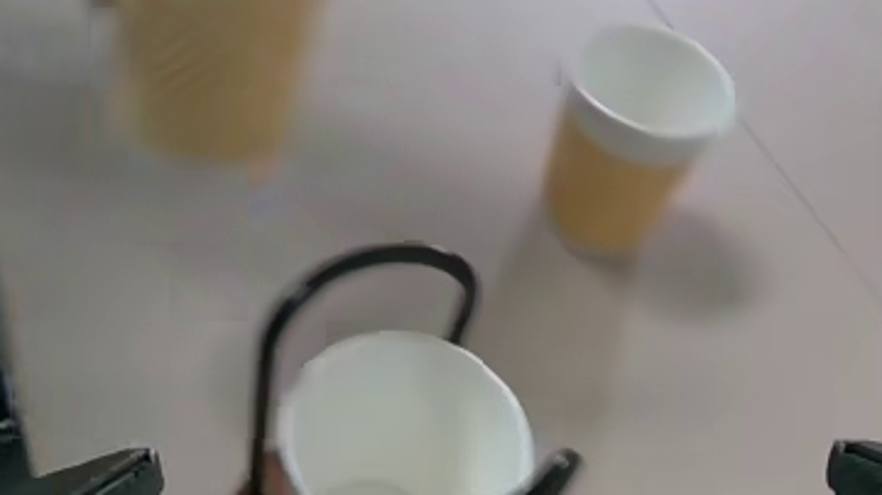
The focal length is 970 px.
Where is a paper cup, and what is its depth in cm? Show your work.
Pixel: (652, 96)
Edge pixels: (554, 221), (691, 42)
Apparent size = sqrt((691 - 554)**2 + (221 - 42)**2) = 225 px
Physical size ~ 9.9 cm
Distance from the camera = focal length * physical size / apparent size = 970 * 9.9 / 225 = 42.7 cm
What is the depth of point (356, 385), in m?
0.288
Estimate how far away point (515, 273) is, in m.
0.443
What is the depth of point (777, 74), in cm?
56.4
